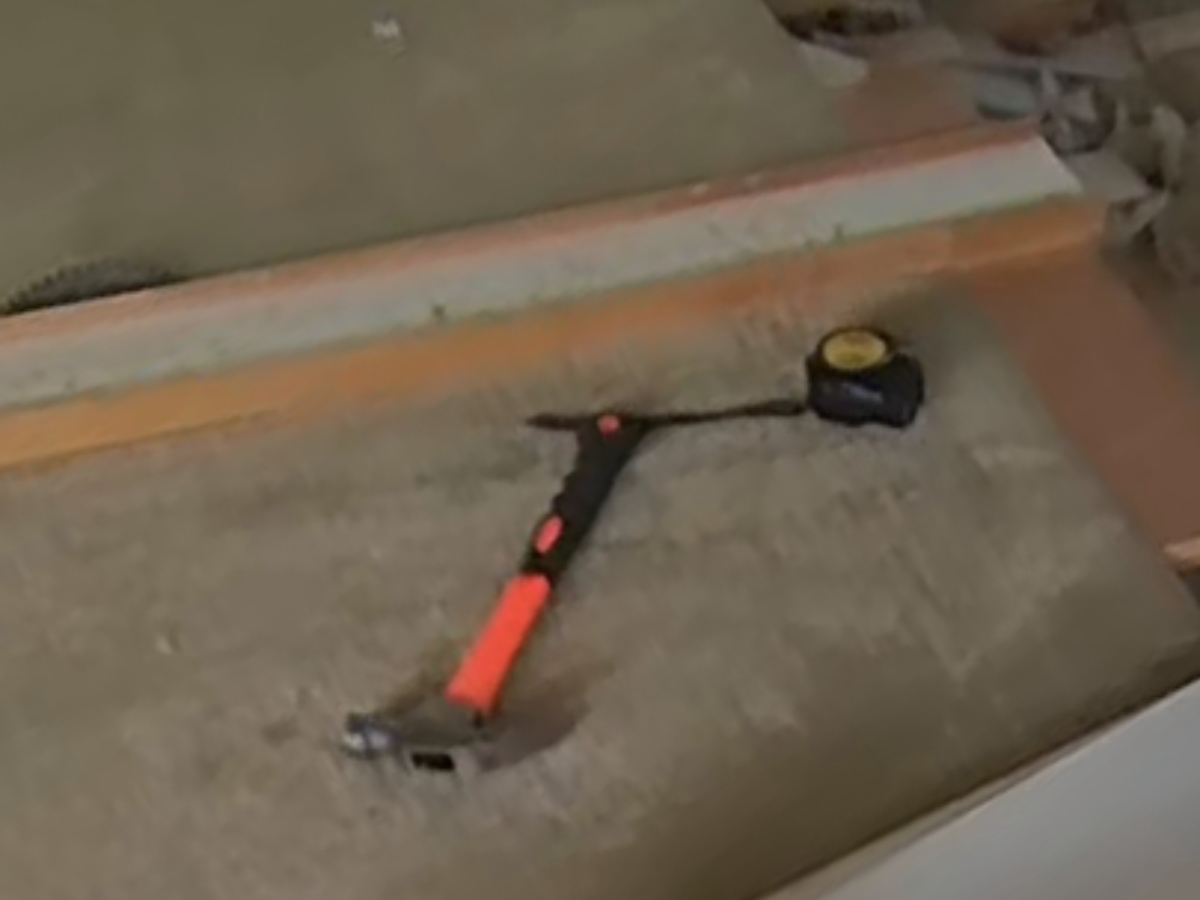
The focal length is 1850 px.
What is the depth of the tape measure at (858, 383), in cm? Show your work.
Edges: (805, 375), (924, 375)
True span parallel to the image plane ≈ 6.7 cm
Span in the image = 924 - 805 = 119 px
Distance from the camera = focal length · true span / span in the image = 1850 · 6.7 / 119 = 104.2 cm
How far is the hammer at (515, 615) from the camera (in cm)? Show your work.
Edges: (616, 412), (397, 761)
True span parallel to the image plane ≈ 21.0 cm
Span in the image = √((616 - 397)² + (761 - 412)²) = 412 px
Distance from the camera = focal length · true span / span in the image = 1850 · 21.0 / 412 = 94.3 cm
